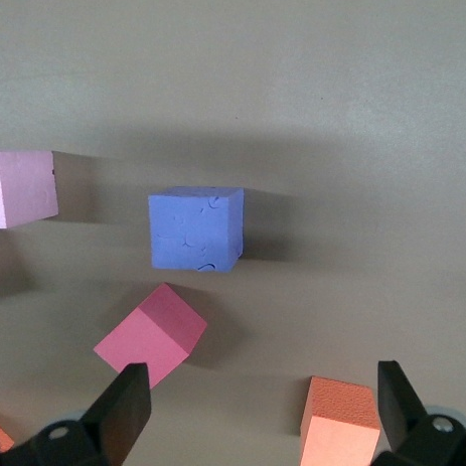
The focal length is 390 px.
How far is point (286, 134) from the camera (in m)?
0.336
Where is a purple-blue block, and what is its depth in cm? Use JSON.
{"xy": [194, 221], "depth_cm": 29.7}
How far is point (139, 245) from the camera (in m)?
0.366
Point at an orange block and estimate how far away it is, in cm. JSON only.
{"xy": [340, 425], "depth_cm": 32.8}
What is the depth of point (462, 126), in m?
0.326
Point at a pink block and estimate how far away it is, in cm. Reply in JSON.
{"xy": [159, 334], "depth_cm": 32.0}
